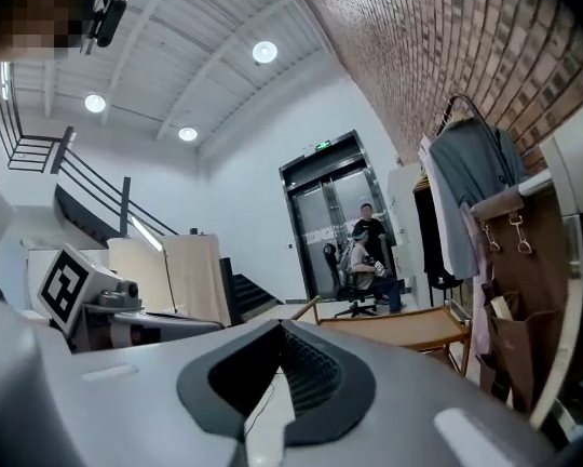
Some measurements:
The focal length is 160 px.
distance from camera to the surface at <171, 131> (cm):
397
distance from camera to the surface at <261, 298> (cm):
362
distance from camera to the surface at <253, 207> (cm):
415
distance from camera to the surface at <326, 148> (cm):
325
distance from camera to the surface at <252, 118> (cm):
422
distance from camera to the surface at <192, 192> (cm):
464
